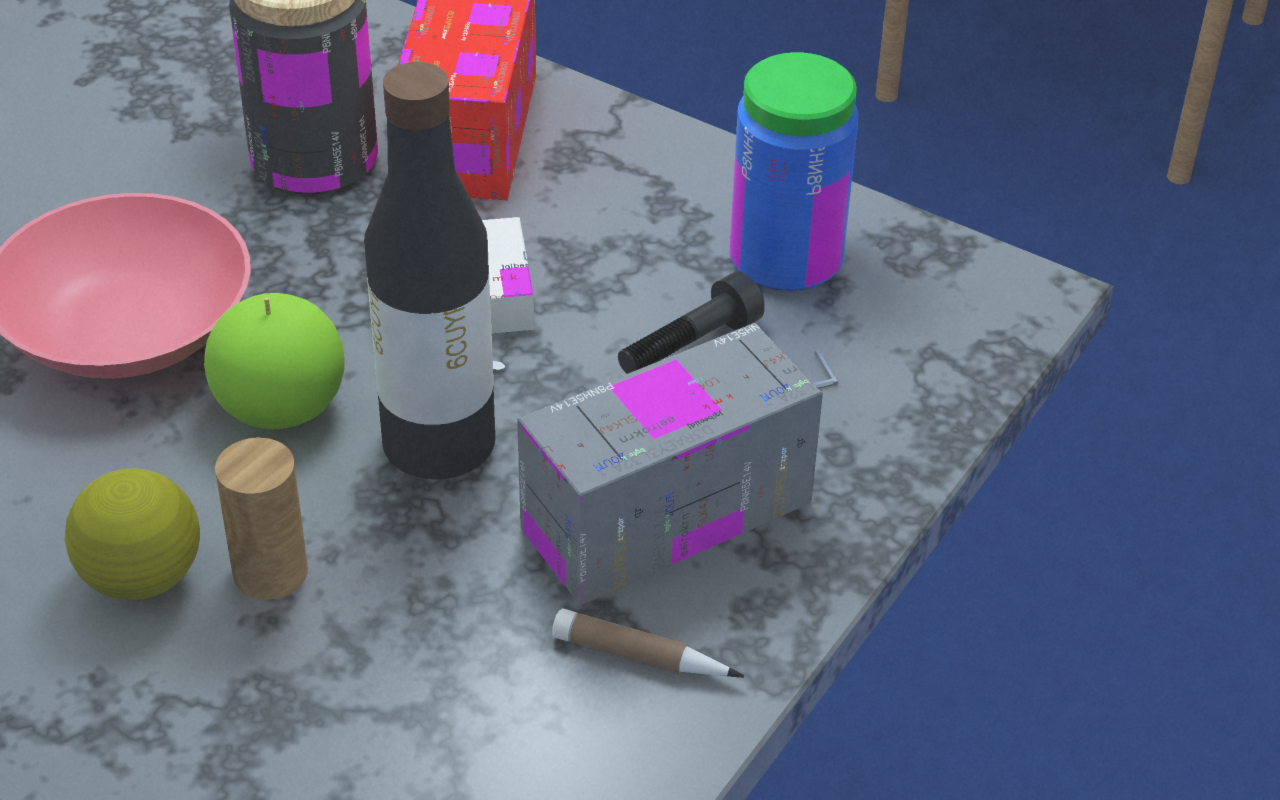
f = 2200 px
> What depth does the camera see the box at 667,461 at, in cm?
105cm
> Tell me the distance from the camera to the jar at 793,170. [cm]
119cm
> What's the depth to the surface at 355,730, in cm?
103cm
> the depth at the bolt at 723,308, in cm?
121cm
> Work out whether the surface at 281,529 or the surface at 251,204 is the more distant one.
the surface at 251,204
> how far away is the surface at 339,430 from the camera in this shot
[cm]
117cm
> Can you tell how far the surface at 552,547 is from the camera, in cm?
109cm
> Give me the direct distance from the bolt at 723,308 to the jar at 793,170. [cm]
9cm
